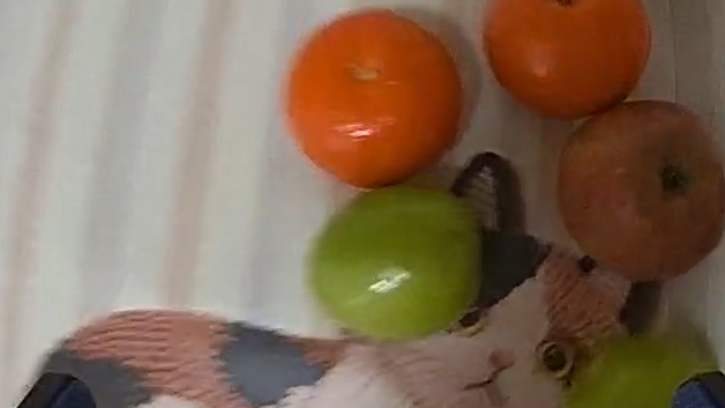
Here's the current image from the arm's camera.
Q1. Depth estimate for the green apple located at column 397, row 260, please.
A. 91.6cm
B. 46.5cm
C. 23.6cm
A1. C.

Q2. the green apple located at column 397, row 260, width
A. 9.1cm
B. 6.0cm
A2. B.

